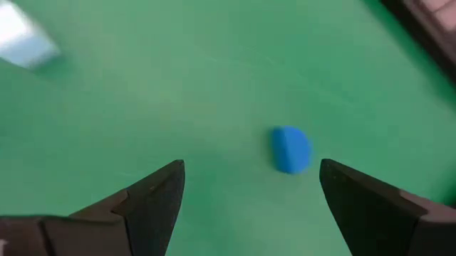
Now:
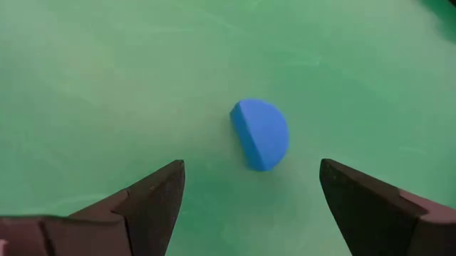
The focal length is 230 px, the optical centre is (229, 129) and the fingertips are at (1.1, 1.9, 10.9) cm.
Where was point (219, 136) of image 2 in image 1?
[257, 147]
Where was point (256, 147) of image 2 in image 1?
[289, 159]
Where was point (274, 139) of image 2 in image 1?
[302, 153]
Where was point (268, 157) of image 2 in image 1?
[296, 166]
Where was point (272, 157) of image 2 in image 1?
[299, 166]
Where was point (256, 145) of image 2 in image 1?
[289, 157]
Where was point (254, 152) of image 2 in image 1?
[286, 161]
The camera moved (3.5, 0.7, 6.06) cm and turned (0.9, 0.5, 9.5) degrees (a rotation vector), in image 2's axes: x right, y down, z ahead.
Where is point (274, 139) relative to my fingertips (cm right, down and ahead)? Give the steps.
Same point in image 1: (302, 153)
Lens distortion: small
Corrected for the turn = (302, 153) rotated by (-0.9, -0.5, -9.5) degrees = (303, 144)
Shift in x = 303 - 274 = 29 px
Pixels from centre = 303 - 229 = 74 px
Depth = (focal length * move right - pixels from centre * move ahead) / shift = (230 * 3.5 - 74 * 6.06) / 29 = (805 - 448.44) / 29 = 356.56 / 29 = 12.3 cm
Right of the camera = (x - centre x) * depth / focal length = (274 - 229) * 12.3 / 230 = 2.4 cm
Down from the camera = (y - centre y) * depth / focal length = (139 - 129) * 12.3 / 230 = 0.5 cm
From the fingertips = (right, down, depth) - fingertips = (2.4, 0.5, 12.3) - (1.1, 1.9, 10.9) = (1.3, -1.4, 1.4) cm
Is that point where the fingertips would close? no
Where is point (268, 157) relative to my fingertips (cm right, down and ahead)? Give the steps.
Same point in image 1: (296, 166)
Lens distortion: small
Corrected for the turn = (296, 166) rotated by (-0.9, -0.5, -9.5) degrees = (299, 158)
Shift in x = 299 - 268 = 31 px
Pixels from centre = 299 - 229 = 70 px
Depth = (focal length * move right - pixels from centre * move ahead) / shift = (230 * 3.5 - 70 * 6.06) / 31 = (805 - 424.2) / 31 = 380.8 / 31 = 12.3 cm
Right of the camera = (x - centre x) * depth / focal length = (268 - 229) * 12.3 / 230 = 2.1 cm
Down from the camera = (y - centre y) * depth / focal length = (157 - 129) * 12.3 / 230 = 1.5 cm
From the fingertips = (right, down, depth) - fingertips = (2.1, 1.5, 12.3) - (1.1, 1.9, 10.9) = (1.0, -0.4, 1.4) cm
Is that point where the fingertips would close? maybe
